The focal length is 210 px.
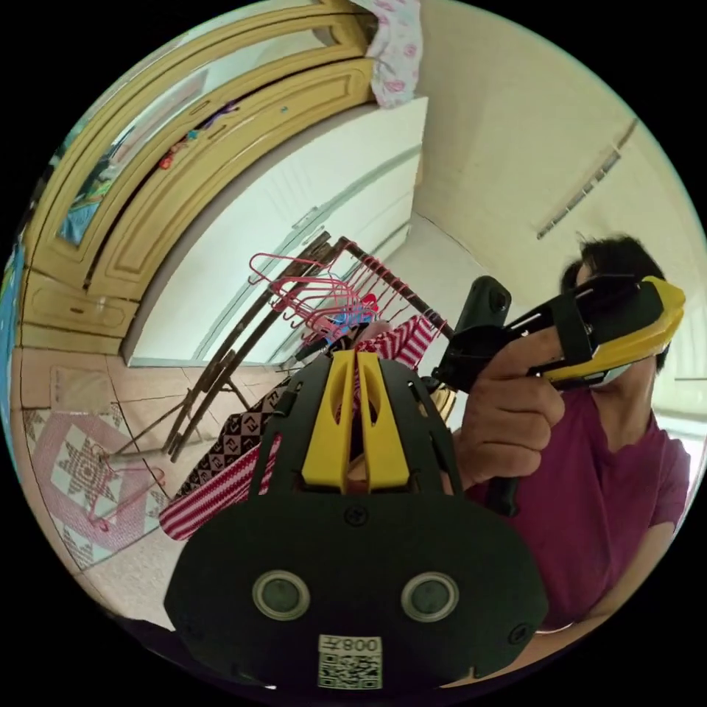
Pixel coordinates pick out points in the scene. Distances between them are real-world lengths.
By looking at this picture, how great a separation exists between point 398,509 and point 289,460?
0.133 ft

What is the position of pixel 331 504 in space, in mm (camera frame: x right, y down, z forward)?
(-7, 40, 49)

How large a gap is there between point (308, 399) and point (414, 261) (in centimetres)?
466.6

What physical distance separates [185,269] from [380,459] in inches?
72.21

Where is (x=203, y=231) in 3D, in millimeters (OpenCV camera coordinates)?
(-1090, -914, 1046)

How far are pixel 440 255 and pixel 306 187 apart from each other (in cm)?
348.7

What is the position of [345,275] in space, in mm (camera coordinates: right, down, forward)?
(-193, -1389, 3175)

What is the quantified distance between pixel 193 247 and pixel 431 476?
1776mm

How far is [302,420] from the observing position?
0.266 ft

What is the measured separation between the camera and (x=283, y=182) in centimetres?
118.1

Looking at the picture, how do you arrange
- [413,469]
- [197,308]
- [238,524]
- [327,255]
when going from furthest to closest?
[197,308], [327,255], [413,469], [238,524]

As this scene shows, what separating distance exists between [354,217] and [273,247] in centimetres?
121.6

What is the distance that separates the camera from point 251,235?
1.413 metres

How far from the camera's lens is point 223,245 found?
4.181ft

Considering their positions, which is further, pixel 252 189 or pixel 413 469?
pixel 252 189

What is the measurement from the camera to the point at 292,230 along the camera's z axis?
172.8 centimetres

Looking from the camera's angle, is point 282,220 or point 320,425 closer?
point 320,425

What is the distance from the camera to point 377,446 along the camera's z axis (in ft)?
0.239

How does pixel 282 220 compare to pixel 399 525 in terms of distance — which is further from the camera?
pixel 282 220

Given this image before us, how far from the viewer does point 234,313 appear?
78.85 inches

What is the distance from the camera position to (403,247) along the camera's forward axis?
4.084m

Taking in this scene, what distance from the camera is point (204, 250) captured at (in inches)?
45.57

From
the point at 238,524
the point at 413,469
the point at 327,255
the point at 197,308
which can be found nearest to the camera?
the point at 238,524
